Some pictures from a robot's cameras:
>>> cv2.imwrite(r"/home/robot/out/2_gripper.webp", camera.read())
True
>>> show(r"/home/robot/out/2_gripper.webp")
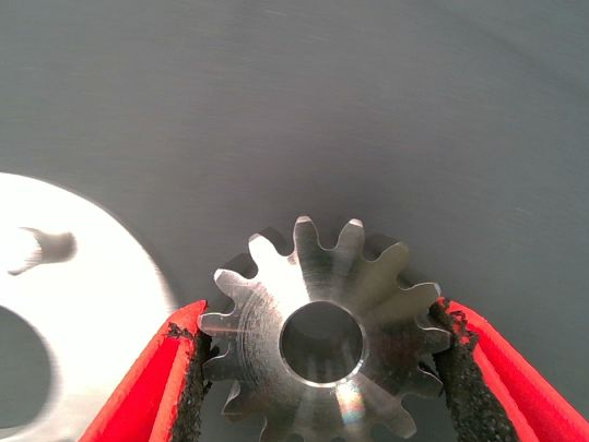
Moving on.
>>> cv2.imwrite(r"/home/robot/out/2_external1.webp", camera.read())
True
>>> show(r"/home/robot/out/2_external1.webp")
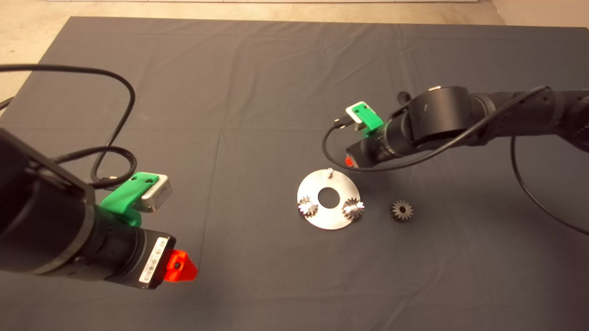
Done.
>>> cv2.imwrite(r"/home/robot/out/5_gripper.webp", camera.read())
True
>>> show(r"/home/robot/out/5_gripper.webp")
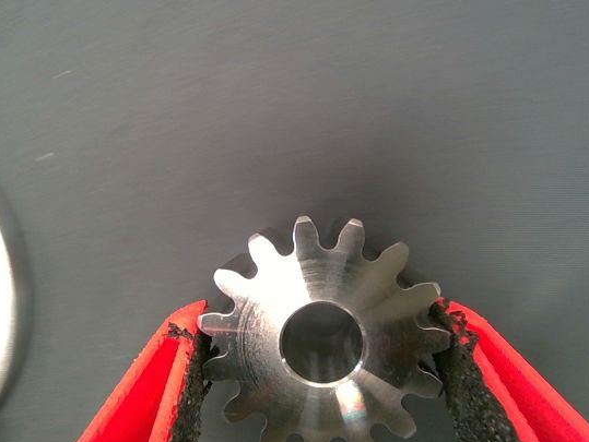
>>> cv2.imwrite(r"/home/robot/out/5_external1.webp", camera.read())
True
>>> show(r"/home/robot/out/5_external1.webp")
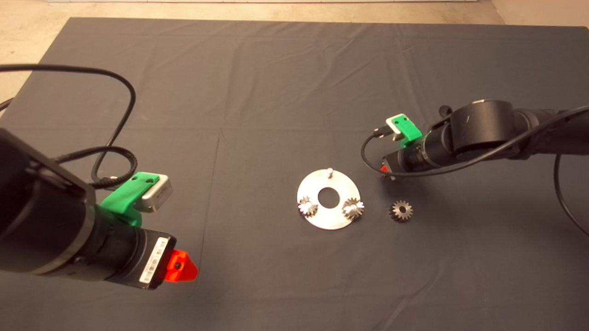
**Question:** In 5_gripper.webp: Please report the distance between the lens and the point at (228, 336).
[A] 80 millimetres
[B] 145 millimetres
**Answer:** [A] 80 millimetres

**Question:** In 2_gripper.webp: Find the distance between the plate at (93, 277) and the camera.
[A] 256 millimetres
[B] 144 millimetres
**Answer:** [B] 144 millimetres

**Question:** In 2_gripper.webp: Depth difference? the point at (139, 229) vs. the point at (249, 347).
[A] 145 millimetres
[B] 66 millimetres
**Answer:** [B] 66 millimetres

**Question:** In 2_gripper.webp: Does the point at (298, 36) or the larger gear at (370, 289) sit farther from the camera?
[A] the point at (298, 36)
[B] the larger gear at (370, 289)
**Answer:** [A] the point at (298, 36)

